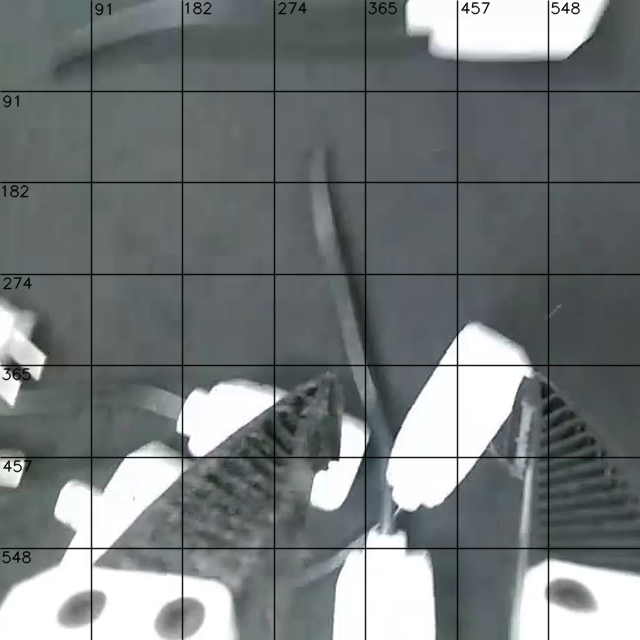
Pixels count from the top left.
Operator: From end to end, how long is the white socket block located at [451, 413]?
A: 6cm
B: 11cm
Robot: A
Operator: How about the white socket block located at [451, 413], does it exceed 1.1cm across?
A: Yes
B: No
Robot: A
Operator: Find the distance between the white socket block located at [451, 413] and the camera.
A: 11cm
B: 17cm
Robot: B
